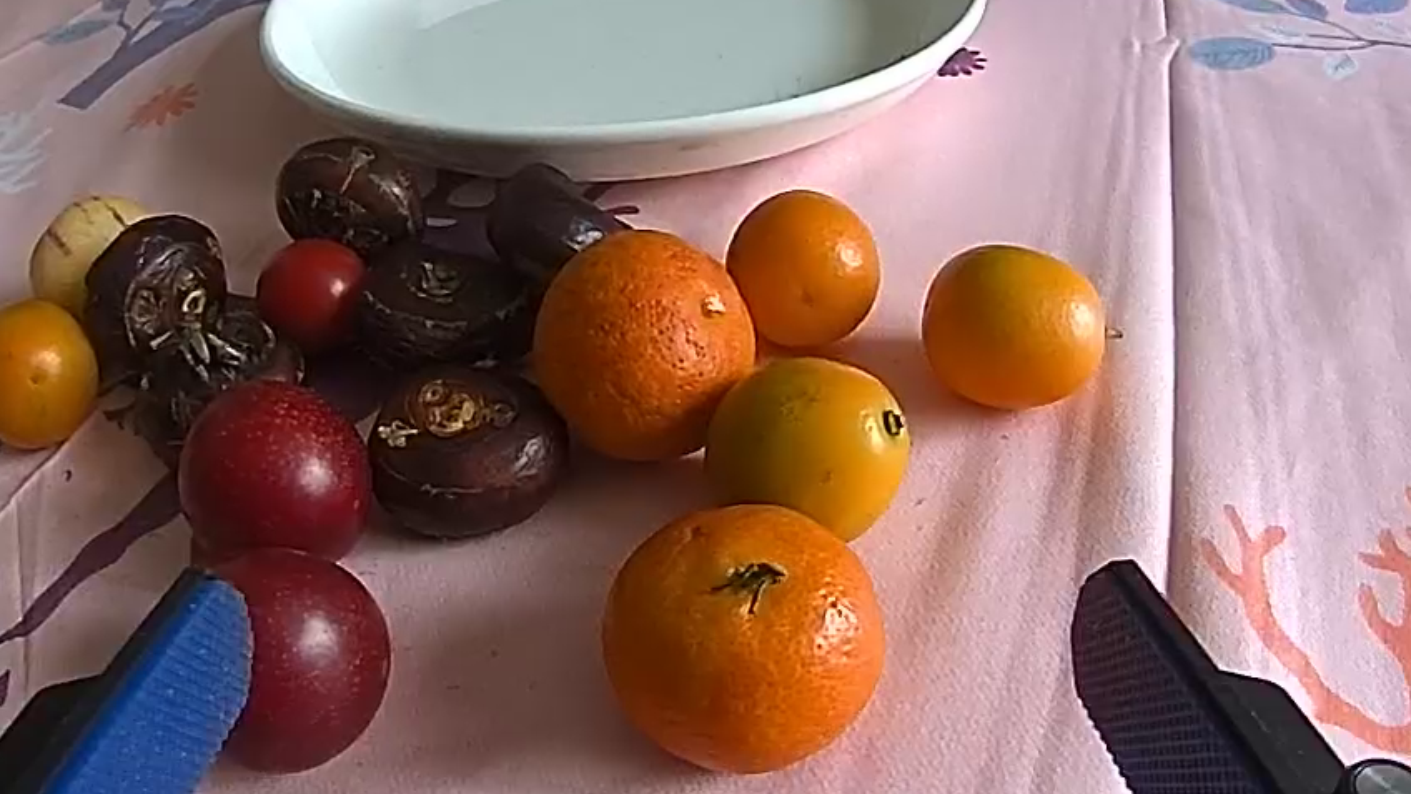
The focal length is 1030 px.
To fit around the large orange seen at (737, 621), the fingers should spread 43 mm.
